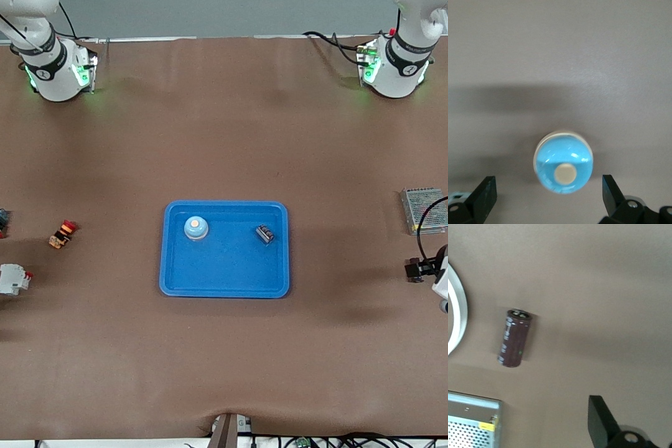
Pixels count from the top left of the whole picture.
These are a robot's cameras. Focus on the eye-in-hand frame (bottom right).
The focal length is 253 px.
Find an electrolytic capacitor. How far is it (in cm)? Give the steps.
Position in the image: (514, 338)
Endpoints: (508, 366), (520, 310)
Apparent size = √((520 - 508)² + (366 - 310)²) = 57 px
True size ≈ 6.6 cm
Distance = focal length × true size / apparent size = 253 × 6.6 / 57 = 29.3 cm
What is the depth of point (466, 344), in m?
0.32
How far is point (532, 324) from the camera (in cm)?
30.0
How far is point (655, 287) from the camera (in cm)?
26.6
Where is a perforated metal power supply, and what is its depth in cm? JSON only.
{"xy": [463, 435], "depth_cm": 31.9}
